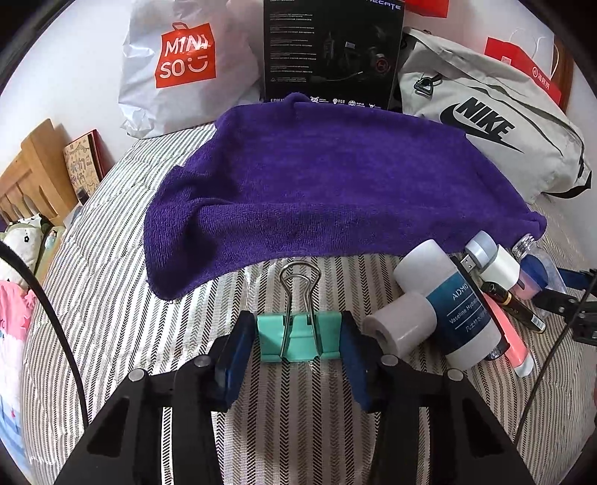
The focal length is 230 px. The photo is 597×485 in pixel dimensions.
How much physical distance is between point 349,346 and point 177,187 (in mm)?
135

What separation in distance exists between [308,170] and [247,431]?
0.203m

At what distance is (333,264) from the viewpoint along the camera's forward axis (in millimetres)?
147

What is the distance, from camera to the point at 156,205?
0.116 metres

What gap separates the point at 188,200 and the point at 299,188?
91 mm

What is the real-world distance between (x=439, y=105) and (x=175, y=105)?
1.299ft

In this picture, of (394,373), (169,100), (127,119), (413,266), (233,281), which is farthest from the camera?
(127,119)

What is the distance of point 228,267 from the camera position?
0.143m

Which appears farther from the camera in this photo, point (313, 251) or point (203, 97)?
point (203, 97)

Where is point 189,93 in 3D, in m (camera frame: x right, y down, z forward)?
(-0.143, -0.223, 0.225)

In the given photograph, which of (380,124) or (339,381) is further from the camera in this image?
(380,124)

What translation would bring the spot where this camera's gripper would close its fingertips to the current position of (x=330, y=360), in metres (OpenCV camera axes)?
(0.019, 0.019, -0.019)

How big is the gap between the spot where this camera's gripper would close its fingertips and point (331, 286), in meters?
0.030

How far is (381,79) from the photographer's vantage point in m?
0.264

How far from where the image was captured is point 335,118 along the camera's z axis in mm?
248

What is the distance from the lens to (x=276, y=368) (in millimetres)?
109

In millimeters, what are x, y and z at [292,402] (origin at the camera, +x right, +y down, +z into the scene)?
(-2, 71, 98)

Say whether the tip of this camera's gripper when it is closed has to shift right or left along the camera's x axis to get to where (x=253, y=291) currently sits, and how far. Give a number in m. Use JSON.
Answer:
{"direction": "left", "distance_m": 0.025}

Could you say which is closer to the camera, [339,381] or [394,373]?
[394,373]

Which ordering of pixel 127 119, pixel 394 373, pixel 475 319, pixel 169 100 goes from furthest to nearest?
1. pixel 127 119
2. pixel 169 100
3. pixel 475 319
4. pixel 394 373

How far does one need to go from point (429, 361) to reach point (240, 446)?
11.4 cm

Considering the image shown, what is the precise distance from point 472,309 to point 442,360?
0.038m

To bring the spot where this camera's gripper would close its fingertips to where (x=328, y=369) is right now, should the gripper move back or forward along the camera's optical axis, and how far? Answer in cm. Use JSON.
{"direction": "back", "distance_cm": 2.2}

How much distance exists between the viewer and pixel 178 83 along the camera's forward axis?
0.668 feet

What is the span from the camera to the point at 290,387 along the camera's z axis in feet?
0.338

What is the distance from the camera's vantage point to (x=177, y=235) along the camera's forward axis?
4.38 inches

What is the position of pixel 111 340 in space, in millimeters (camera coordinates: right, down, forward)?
(-125, 55, 110)
